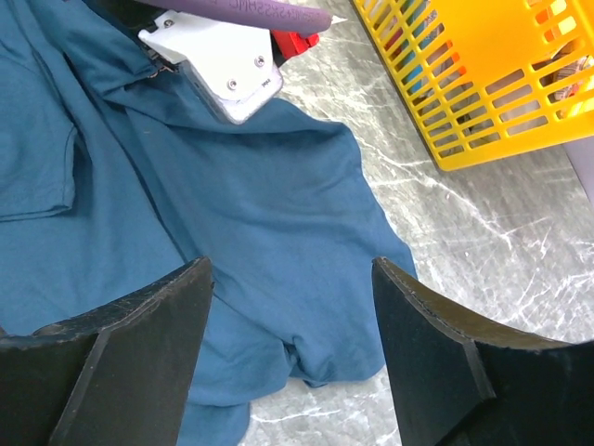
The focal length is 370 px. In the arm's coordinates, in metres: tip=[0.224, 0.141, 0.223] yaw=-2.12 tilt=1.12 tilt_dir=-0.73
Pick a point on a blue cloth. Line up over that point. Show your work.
Blue cloth: pixel (126, 185)
Spot straight below the gripper: (225, 283)
Error right in the picture ≈ -0.088 m
Error up in the picture ≈ 0.081 m
Picture right, in the arm's axes = (cos(yaw), sin(yaw)) = (cos(-2.12), sin(-2.12)) = (-0.522, -0.853)
Picture up, in the arm's axes = (-sin(yaw), cos(yaw)) = (0.853, -0.522)
Move = error right × picture right + error up × picture up = -0.088 × (-0.522, -0.853) + 0.081 × (0.853, -0.522) = (0.115, 0.033) m
Target = tip + move = (0.224, 0.141) + (0.115, 0.033) = (0.339, 0.174) m
Length of the move = √(0.115² + 0.033²) = 0.120 m
Lined up already (within 0.02 m)? 0.120 ≥ 0.02, so no
